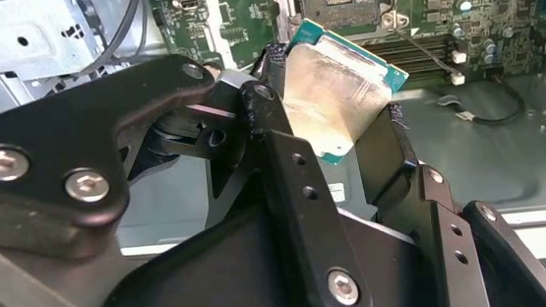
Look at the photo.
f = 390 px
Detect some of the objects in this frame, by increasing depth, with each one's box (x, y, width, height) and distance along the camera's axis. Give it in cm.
- black RAM slot: [372, 45, 75, 13], 31.0 cm
- black RAM slot: [364, 39, 83, 15], 31.1 cm
- black cable: [439, 79, 86, 47], 31.3 cm
- black RAM slot: [377, 50, 70, 15], 31.9 cm
- black RAM slot: [384, 57, 54, 11], 31.9 cm
- black RAM slot: [389, 60, 56, 16], 32.3 cm
- black RAM slot: [402, 69, 45, 14], 32.5 cm

